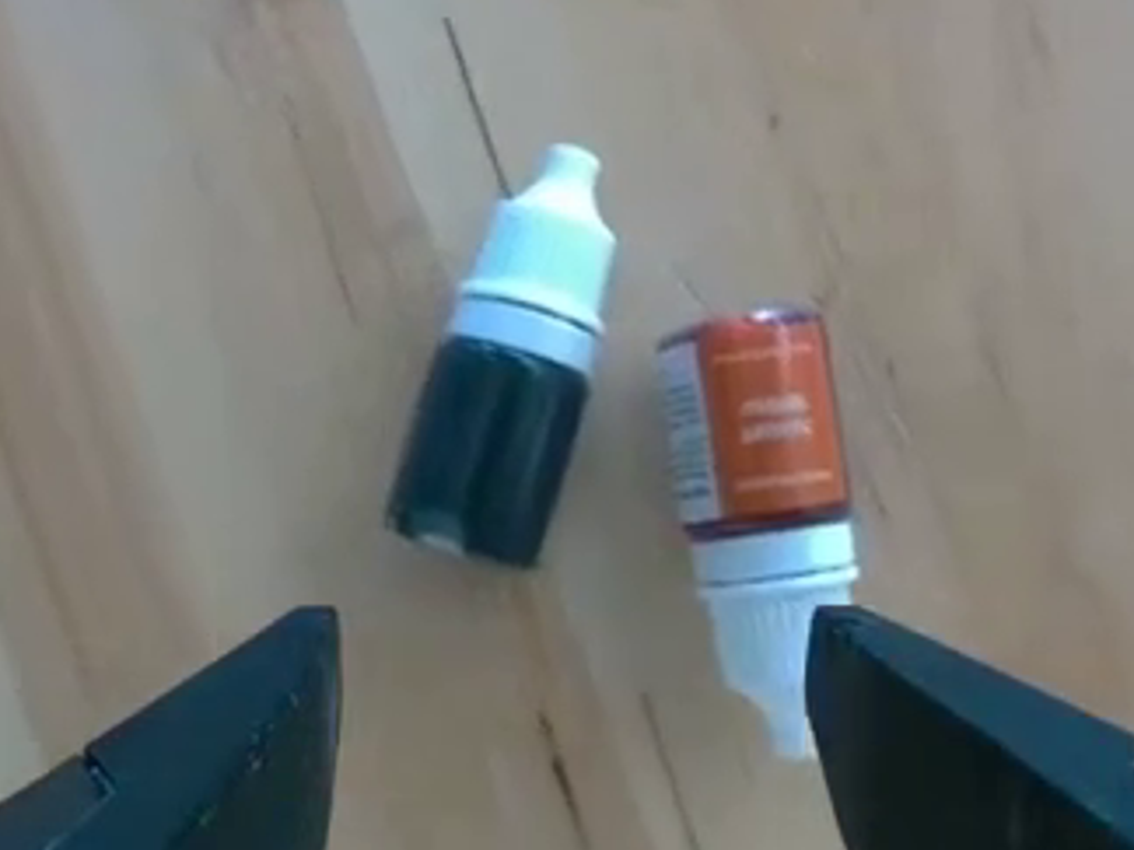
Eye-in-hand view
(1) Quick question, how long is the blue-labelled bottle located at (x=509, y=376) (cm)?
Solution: 4.9 centimetres
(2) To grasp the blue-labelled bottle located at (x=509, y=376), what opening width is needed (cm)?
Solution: 1.6 centimetres
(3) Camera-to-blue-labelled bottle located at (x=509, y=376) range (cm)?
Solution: 12.5 centimetres
